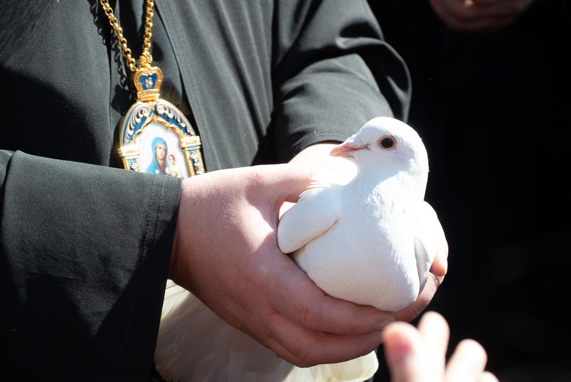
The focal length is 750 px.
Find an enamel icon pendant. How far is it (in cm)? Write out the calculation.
Position in the image: (157, 132)
Edge pixels: (135, 72), (176, 177)
Apparent span = sqrt((176 - 135)^2 + (177 - 72)^2) = 113 px
Real span ≈ 9.6 cm
Distance from the camera = focal length * real span / apparent span = 750 * 9.6 / 113 = 63.7 cm
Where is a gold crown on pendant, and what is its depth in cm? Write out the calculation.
Position in the image: (148, 83)
Edge pixels: (146, 101), (150, 66)
Apparent span = sqrt((150 - 146)^2 + (101 - 66)^2) = 35 px
Real span ≈ 3.0 cm
Distance from the camera = focal length * real span / apparent span = 750 * 3.0 / 35 = 64.3 cm
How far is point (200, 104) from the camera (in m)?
0.666
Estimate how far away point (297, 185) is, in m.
0.572
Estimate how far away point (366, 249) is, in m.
0.537
